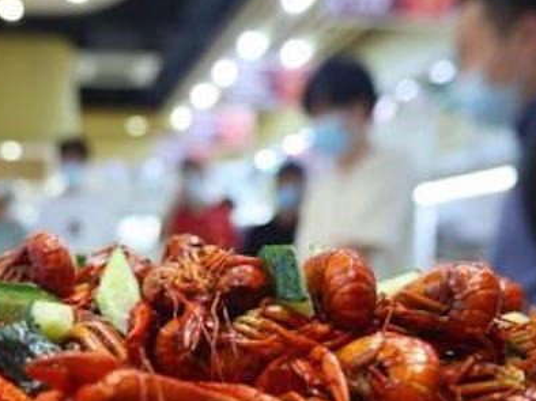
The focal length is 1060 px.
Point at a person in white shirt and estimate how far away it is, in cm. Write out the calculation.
Location: (355, 173)
Endpoints: (331, 59), (380, 273)
Size in the image = √((380 - 331)² + (273 - 59)²) = 220 px
Actual size ≈ 70.3 cm
Distance from the camera = focal length · actual size / size in the image = 1060 · 70.3 / 220 = 338.7 cm
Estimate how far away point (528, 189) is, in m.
2.66
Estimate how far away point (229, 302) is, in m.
1.69
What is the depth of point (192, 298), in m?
1.68
